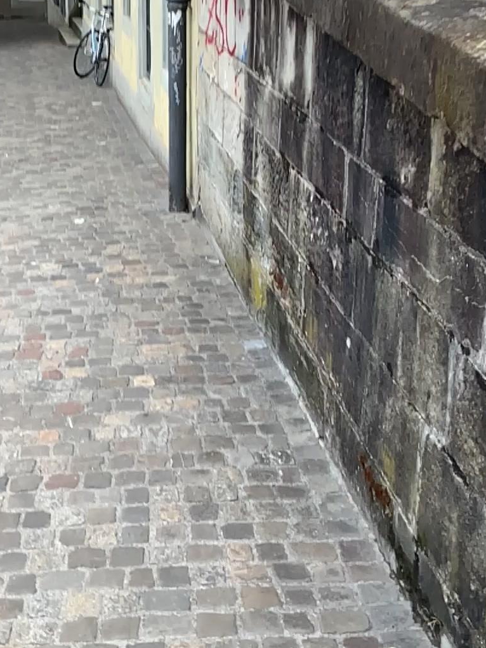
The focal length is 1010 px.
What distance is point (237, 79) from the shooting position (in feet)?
14.6

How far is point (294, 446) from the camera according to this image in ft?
11.0

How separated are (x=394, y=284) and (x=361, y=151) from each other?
1.40ft

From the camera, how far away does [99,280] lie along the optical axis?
4768mm

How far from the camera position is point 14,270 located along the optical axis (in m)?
4.92

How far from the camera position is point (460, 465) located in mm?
2216

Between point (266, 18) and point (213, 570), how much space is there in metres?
2.20

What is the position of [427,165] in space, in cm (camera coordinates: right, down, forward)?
(41, -35, 226)

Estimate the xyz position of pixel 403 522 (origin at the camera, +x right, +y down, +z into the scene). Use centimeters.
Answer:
(39, 48, 258)

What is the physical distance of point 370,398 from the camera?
2.84 metres

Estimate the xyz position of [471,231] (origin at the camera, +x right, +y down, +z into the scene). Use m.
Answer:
(0.46, -0.19, 2.06)

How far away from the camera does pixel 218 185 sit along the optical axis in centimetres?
493

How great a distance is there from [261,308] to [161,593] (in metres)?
1.90

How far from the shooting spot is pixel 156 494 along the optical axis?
3.06 meters

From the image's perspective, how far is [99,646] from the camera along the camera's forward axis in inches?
94.6
